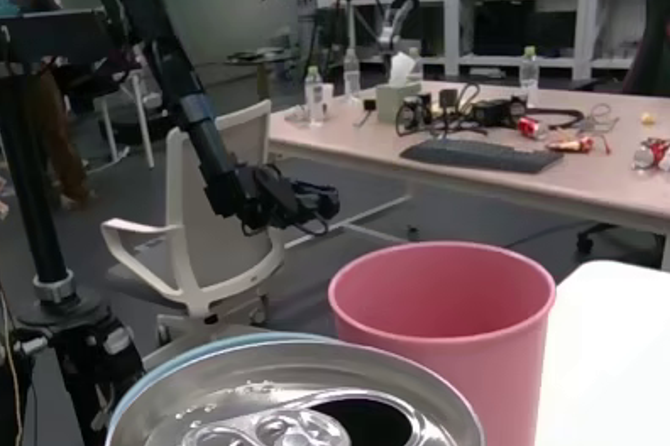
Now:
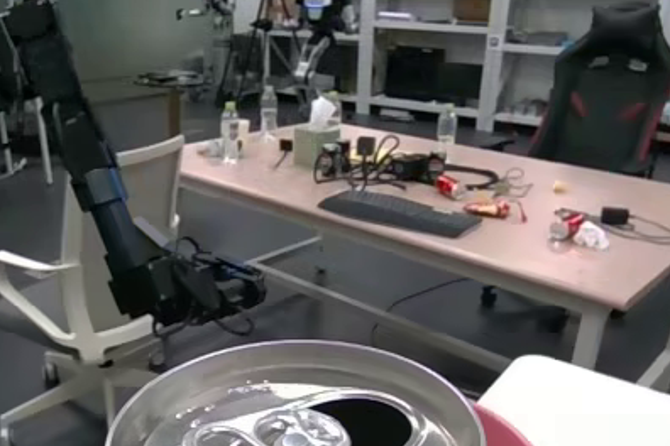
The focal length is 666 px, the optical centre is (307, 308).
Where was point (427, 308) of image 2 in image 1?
hidden
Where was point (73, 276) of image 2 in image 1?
[178, 236]
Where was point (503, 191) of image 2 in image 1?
[587, 128]
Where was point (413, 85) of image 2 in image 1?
[503, 40]
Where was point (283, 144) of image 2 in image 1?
[366, 104]
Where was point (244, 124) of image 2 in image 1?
[328, 88]
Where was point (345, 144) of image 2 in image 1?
[426, 97]
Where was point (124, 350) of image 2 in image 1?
[227, 306]
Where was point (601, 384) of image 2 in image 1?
[666, 280]
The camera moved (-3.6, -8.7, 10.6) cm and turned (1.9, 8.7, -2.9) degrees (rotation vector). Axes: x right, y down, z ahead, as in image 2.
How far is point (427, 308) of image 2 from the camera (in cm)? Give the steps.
Match in image 1: hidden, so can't triangulate
Depth by eye ≈ 308.8 cm
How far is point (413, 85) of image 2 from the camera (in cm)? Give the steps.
Match in image 1: (503, 40)
Lens distortion: small
Without the rotation = (503, 40) rotated by (-1.9, -8.7, 2.9) degrees = (407, 81)
Shift in x = 407 − 413 = -6 px, too small to triangulate
Depth by eye ≈ 724.7 cm
